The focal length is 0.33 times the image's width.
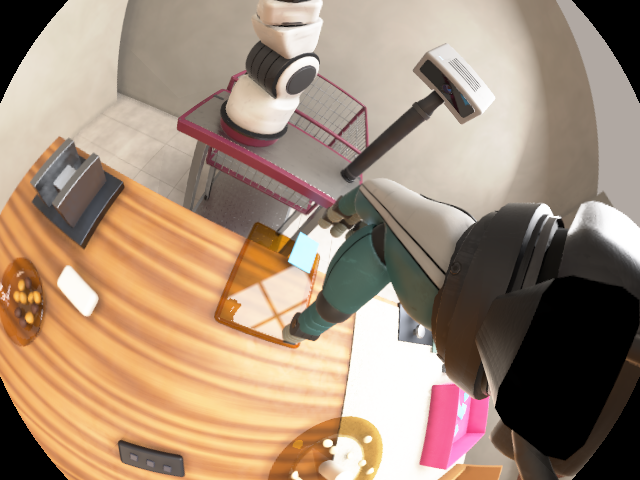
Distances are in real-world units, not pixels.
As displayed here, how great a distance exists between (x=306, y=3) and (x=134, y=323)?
1.968 ft

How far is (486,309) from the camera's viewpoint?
0.033m

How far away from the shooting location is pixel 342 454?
1.129ft

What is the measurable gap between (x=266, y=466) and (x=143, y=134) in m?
1.939

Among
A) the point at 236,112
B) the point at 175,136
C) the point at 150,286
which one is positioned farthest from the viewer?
the point at 175,136

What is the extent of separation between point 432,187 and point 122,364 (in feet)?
6.438

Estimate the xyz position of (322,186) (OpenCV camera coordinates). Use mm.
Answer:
(6, -131, 501)

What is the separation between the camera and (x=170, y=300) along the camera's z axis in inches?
13.06

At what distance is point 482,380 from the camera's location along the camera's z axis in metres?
0.033

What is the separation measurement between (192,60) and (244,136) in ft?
4.325

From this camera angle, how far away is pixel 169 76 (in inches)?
36.88

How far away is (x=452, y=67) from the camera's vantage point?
0.231 metres

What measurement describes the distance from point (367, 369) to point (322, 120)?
54.57 inches

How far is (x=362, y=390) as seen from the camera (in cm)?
46.8

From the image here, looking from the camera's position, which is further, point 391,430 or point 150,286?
point 391,430

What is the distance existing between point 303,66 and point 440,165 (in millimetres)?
1433

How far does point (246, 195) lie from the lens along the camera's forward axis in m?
1.202

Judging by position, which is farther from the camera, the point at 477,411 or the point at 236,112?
the point at 477,411

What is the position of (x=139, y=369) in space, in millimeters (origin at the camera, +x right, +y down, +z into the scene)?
(-340, 244, 235)

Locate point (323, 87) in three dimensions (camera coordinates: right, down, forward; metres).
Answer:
(0.021, -0.933, 1.047)

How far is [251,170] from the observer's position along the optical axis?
2.737 feet

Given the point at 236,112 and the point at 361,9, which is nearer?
the point at 236,112

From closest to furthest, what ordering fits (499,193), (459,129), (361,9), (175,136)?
(361,9)
(459,129)
(175,136)
(499,193)
